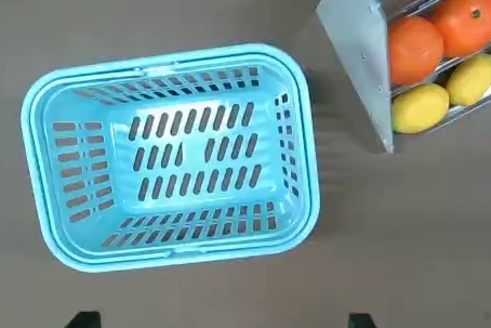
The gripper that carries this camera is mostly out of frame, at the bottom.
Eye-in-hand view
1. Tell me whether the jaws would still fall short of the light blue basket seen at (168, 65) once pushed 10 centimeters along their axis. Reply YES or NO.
YES
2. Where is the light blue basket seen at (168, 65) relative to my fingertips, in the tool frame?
8.6 centimeters to the left; 14.0 centimeters up; 32.0 centimeters forward
